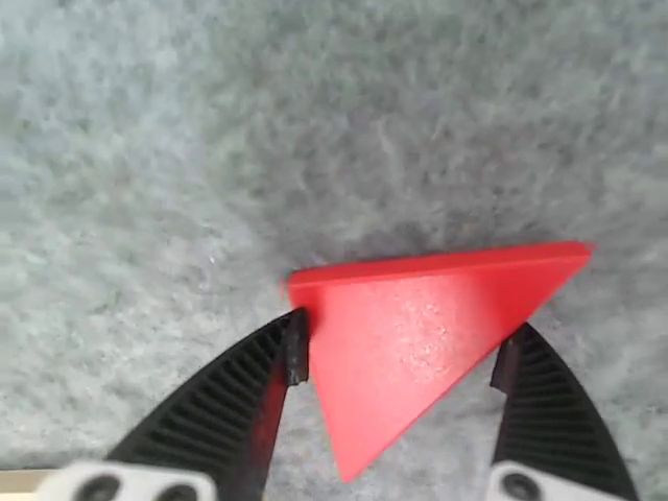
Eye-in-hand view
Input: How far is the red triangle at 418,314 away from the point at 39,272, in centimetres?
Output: It comes to 9.7 cm.
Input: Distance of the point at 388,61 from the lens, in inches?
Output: It's about 3.8 in away.
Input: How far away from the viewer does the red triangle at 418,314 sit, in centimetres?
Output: The red triangle at 418,314 sits about 10.8 cm away.
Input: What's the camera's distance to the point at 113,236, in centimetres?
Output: Looks like 11.7 cm.
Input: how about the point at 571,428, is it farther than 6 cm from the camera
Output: yes
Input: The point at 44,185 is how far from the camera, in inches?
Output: It's 4.4 in away.
